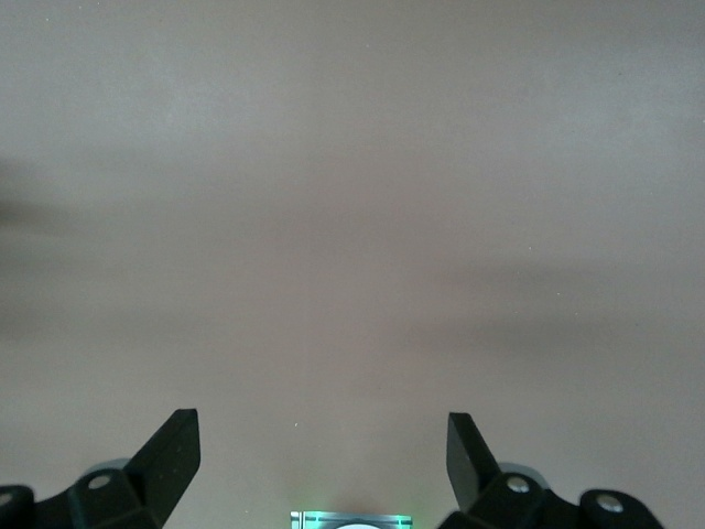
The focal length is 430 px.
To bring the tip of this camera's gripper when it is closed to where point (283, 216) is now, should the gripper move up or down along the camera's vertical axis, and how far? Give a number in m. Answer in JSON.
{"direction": "up", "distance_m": 0.126}

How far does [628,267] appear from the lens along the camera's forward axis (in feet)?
1.92

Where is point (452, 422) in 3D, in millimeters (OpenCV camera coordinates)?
(31, 51, 138)

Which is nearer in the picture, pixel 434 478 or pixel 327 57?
pixel 327 57

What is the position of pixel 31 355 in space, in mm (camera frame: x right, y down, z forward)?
(-475, 131, 619)

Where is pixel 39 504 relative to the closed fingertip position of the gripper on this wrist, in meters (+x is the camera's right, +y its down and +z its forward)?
(-0.068, 0.000, -0.058)

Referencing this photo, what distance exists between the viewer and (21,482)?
667mm

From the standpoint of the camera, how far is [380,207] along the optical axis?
56.8cm

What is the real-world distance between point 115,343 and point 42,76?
0.36 m

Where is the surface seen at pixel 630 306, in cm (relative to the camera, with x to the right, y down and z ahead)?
(38.9, 5.7, 59.7)

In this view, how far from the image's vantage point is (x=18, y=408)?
63.8 centimetres

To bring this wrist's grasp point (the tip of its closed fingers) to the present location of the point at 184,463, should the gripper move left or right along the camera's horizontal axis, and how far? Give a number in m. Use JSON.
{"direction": "left", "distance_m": 0.045}

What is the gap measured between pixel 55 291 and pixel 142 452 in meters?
0.60

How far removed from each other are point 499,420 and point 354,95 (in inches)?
20.00

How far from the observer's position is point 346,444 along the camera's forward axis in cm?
64.9

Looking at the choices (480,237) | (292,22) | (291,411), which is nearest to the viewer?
(292,22)

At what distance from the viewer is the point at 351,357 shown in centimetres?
61.6

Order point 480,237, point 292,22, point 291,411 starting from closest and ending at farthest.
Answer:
point 292,22
point 480,237
point 291,411

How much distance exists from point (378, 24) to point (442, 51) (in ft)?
0.28

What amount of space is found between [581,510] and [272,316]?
534 millimetres

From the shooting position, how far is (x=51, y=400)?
635 millimetres

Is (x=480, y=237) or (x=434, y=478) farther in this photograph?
(x=434, y=478)

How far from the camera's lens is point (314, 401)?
63.3 cm

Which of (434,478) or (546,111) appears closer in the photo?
(546,111)

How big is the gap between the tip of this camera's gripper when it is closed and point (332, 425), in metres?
0.51

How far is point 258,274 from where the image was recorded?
58.9 cm

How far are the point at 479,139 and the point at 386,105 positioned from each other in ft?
0.42
